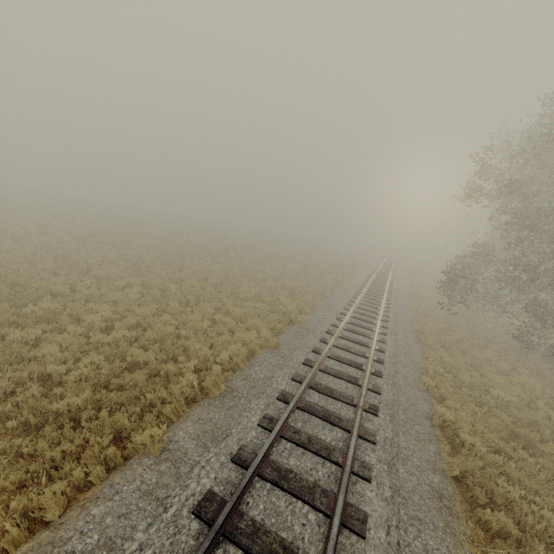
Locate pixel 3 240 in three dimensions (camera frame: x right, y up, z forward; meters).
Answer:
(-16.64, 2.24, 16.88)

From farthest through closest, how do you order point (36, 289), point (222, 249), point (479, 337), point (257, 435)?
point (222, 249) → point (479, 337) → point (36, 289) → point (257, 435)

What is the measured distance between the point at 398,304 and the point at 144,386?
59.3 ft

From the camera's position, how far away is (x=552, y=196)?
13.8 meters

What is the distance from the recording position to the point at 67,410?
20.7 feet

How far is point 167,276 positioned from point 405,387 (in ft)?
43.9

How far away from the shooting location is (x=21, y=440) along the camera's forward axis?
5.28 m

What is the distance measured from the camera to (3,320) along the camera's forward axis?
872 centimetres

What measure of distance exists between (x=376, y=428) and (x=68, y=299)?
12323mm

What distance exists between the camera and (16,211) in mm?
26547

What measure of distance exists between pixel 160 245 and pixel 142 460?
22.0 metres

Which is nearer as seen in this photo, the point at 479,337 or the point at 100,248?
the point at 479,337

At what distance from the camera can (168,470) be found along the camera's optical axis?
4.95 m

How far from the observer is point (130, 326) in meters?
10.0

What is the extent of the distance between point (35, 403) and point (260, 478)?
5135 mm

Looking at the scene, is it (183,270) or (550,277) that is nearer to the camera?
(550,277)

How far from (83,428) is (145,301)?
6.79 metres

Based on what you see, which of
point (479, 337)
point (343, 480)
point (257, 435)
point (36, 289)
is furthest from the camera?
point (479, 337)

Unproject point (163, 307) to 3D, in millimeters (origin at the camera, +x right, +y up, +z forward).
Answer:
(-5108, -1379, 12430)

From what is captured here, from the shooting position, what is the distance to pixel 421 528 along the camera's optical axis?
15.9ft

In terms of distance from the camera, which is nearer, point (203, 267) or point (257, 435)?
point (257, 435)

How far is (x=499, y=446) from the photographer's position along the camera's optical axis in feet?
25.4
